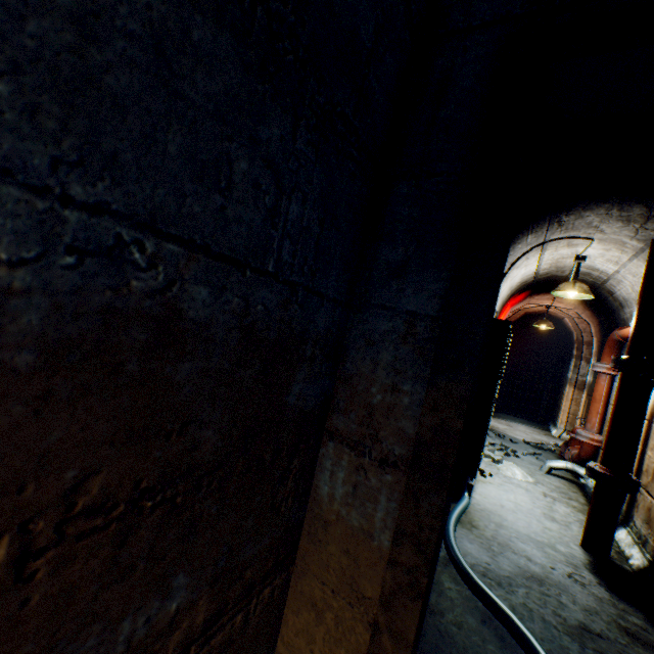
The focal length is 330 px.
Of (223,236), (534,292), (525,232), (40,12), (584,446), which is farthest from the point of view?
(534,292)

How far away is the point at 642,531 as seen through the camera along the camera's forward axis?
3031 mm

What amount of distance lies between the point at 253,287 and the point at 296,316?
0.44ft

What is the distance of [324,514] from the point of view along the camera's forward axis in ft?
2.63

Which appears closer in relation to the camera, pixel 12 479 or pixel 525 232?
pixel 12 479

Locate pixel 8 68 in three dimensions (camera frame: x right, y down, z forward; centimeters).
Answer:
(-24, -19, 25)

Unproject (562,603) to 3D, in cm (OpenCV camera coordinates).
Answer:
(163, 191, 226)

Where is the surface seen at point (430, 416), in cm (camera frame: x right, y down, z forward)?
(21, 18, 67)

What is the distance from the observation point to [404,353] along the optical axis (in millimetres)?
744

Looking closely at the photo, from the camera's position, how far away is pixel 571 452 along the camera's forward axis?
5.38m

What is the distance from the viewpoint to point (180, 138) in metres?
0.37

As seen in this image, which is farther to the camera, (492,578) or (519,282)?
(519,282)

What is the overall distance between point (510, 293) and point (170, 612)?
6.03 m

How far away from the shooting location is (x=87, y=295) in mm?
321

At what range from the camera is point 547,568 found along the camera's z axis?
2.62 m

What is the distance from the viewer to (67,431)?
329mm

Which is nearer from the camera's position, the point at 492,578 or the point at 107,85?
the point at 107,85

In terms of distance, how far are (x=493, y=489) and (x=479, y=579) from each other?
2.04 m

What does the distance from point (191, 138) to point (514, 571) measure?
336cm

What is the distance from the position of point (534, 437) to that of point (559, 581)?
579 cm

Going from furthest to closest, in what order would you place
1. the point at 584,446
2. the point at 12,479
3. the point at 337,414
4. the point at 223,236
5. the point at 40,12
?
the point at 584,446 > the point at 337,414 > the point at 223,236 > the point at 12,479 > the point at 40,12

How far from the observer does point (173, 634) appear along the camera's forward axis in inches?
20.1

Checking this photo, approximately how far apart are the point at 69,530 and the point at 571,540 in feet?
14.0
